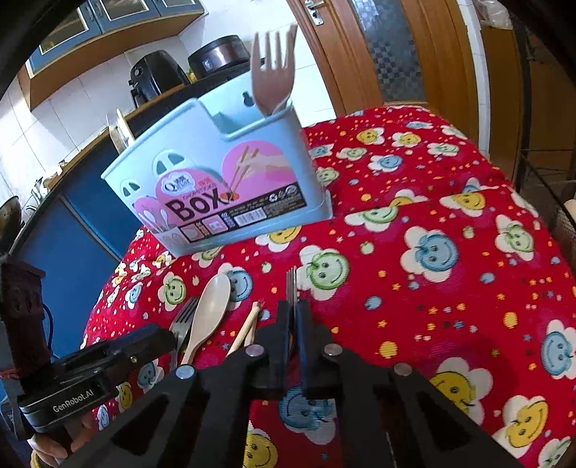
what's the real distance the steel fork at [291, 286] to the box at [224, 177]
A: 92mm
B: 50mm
A: 92mm
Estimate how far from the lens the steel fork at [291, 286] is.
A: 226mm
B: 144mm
B: 144mm
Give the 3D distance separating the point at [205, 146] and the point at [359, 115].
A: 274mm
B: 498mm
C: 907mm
A: 274mm
